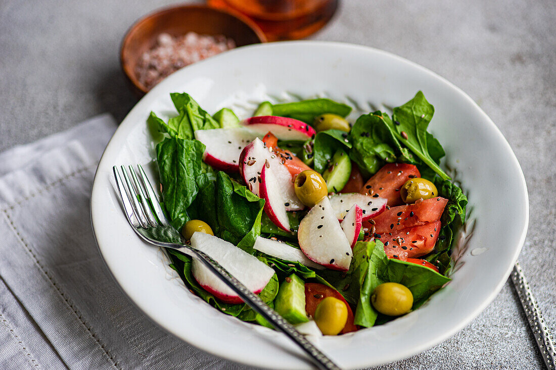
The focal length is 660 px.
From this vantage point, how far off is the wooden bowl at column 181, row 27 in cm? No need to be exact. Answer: 51
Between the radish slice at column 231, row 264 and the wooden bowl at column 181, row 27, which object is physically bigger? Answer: wooden bowl
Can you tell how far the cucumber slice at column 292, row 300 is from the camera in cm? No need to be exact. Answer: 31
